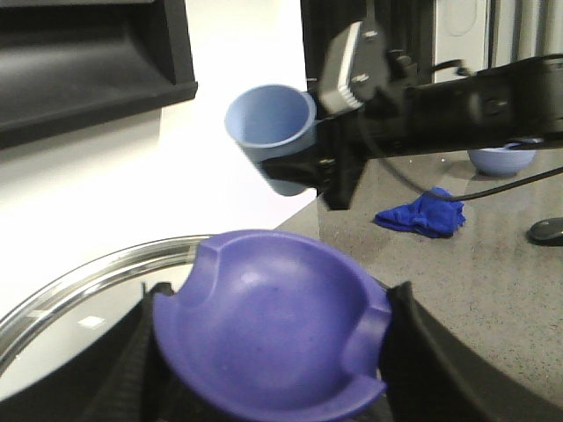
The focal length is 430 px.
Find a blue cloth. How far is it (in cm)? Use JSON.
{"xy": [422, 212], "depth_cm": 82.2}
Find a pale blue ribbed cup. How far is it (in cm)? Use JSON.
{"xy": [268, 123], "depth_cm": 42.7}
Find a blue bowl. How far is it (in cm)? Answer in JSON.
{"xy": [503, 158], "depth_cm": 95.8}
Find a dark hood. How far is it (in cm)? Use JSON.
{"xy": [89, 61], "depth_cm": 47.1}
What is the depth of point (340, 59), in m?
0.311
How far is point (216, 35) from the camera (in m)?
0.675
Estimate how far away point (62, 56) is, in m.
0.450
